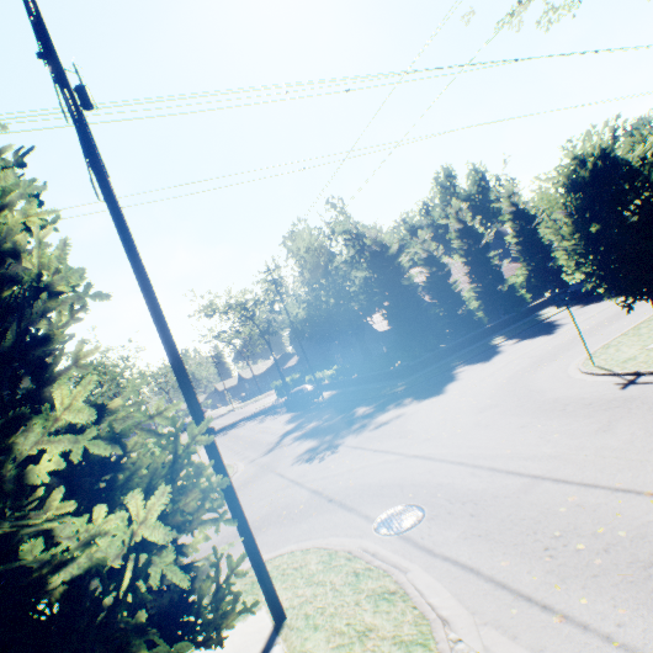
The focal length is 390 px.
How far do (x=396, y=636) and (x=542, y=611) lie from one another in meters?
1.82

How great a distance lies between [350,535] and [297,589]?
1749 millimetres

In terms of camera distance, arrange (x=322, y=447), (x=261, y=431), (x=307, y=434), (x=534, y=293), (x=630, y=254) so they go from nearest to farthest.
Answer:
(x=630, y=254), (x=322, y=447), (x=307, y=434), (x=261, y=431), (x=534, y=293)

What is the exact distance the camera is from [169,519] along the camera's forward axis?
3.57 meters

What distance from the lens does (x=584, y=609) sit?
4565mm

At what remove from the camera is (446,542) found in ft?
22.5

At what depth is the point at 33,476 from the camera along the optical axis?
3.16 meters

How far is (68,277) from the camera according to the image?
12.6 ft

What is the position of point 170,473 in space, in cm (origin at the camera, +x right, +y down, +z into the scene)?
(-147, 139, 360)

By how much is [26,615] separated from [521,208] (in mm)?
38967

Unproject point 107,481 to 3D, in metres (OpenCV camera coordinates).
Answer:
(-2.06, 1.46, 3.57)

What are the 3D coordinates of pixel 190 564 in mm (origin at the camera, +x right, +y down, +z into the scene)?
(-1428, 2495, 3988)

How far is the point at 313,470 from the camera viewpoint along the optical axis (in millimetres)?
14203

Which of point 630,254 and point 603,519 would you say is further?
point 630,254

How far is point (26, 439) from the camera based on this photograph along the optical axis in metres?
3.19

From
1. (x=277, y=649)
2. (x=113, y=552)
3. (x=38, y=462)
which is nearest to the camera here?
(x=113, y=552)

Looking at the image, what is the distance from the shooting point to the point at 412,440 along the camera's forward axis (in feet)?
42.9

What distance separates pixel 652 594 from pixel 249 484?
13.6 metres

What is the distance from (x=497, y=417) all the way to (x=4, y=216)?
12.3 metres

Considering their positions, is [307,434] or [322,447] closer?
[322,447]

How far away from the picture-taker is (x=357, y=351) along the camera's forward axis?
170 feet

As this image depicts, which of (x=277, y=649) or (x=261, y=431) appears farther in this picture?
(x=261, y=431)

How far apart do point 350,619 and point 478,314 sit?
27.2 m
